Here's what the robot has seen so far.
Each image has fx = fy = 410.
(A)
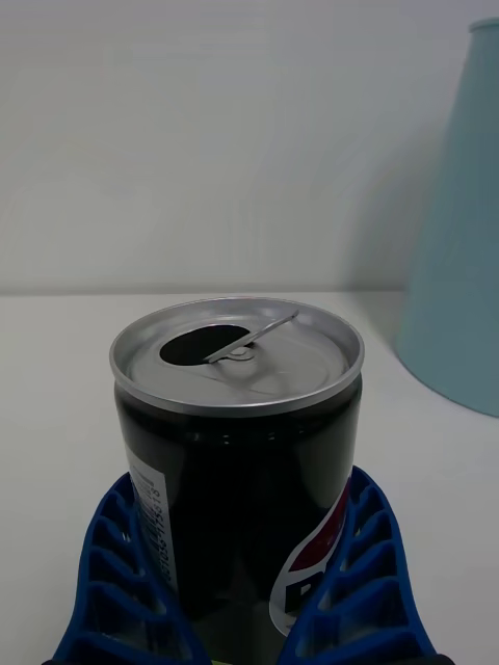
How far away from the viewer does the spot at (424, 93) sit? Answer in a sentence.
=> In this image, the depth of the spot at (424, 93) is roughly 340 mm.
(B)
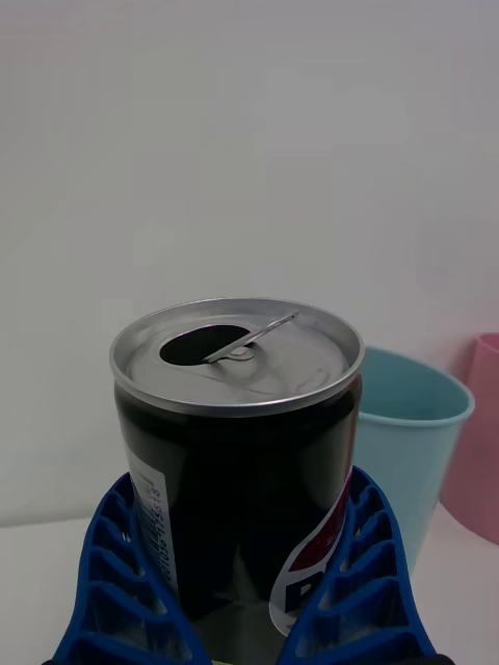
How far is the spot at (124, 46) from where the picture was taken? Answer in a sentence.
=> From where the picture was taken, the spot at (124, 46) is about 331 mm away.
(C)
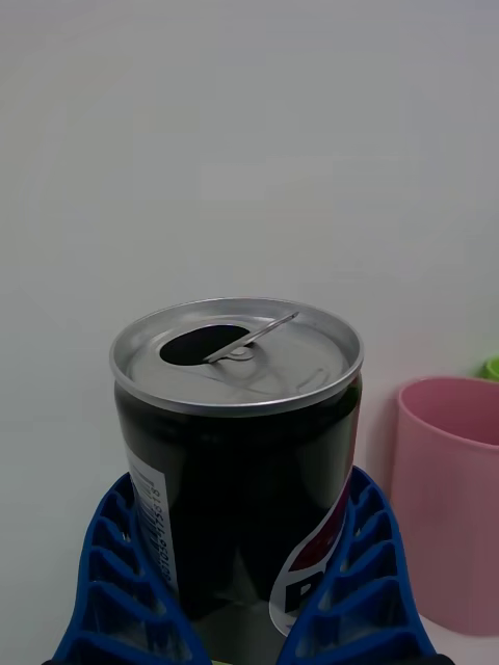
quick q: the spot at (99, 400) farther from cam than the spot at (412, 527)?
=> no
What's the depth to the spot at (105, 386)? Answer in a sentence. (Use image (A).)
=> Along the camera's viewing axis, the spot at (105, 386) is 295 mm out.
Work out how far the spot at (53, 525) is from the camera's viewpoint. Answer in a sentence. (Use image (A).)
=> In camera coordinates, the spot at (53, 525) has a depth of 201 mm.
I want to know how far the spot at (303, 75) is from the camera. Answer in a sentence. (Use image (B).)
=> From where the picture was taken, the spot at (303, 75) is about 380 mm away.
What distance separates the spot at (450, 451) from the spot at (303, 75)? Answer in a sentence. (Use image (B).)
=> The estimated distance from the spot at (303, 75) to the spot at (450, 451) is 352 mm.
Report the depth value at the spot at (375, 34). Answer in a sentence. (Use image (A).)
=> By my estimate, the spot at (375, 34) is 315 mm from the camera.
